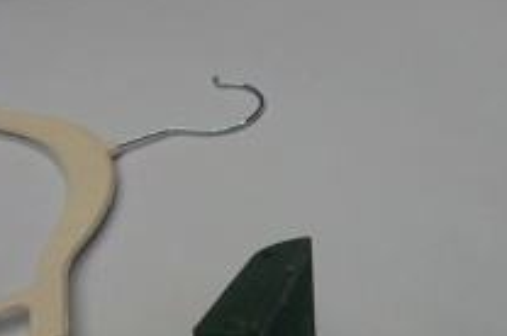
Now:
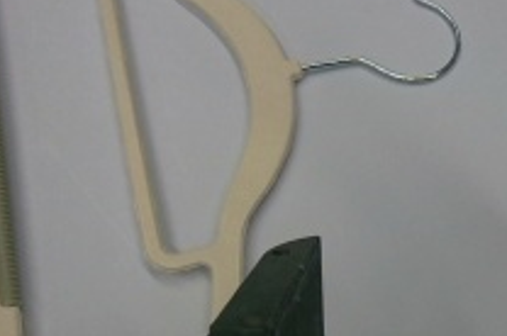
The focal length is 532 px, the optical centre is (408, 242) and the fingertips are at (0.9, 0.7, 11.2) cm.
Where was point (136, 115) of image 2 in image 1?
out of view
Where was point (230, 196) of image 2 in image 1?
[51, 244]
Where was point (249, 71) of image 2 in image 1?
[66, 160]
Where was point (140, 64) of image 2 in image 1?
out of view
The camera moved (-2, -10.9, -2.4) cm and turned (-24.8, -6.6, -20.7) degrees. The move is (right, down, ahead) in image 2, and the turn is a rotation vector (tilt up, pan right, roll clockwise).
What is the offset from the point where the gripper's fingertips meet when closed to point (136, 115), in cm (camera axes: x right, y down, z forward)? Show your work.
In image 1: out of view, so can't triangulate
Estimated depth ≈ 22.0 cm
Right of the camera = (x - centre x) · depth / focal length = (136 - 408) · 22.0 / 532 = -11.2 cm
Down from the camera = (y - centre y) · depth / focal length = (115 - 242) · 22.0 / 532 = -5.3 cm
Offset = (right, down, depth) - fingertips = (-11.2, -5.3, 22.0) - (0.9, 0.7, 11.2) = (-12.1, -6.0, 10.8) cm
Would the fingertips close on that exact spot? no
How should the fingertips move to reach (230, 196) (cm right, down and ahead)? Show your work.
In image 1: (51, 244)
Lens distortion: small
With the camera's turn undone = (51, 244) rotated by (24.8, 6.6, 20.7) degrees = (155, -121)
Disparity in y = -121 - 196 = -317 px
Pixels from centre = -121 - 242 = -363 px
Depth = (focal length · move down - pixels from centre · move ahead) / disparity = (532 · (-10.9) - (-363) · (-2.4)) / (-317) = (-5798.8 - 871.2) / (-317) = -6670 / (-317) = 21.0 cm
Right of the camera = (x - centre x) · depth / focal length = (230 - 408) · 21.0 / 532 = -7.0 cm
Down from the camera = (y - centre y) · depth / focal length = (196 - 242) · 21.0 / 532 = -1.8 cm
Offset = (right, down, depth) - fingertips = (-7.0, -1.8, 21.0) - (0.9, 0.7, 11.2) = (-7.9, -2.5, 9.8) cm
Would the fingertips close on that exact spot? no
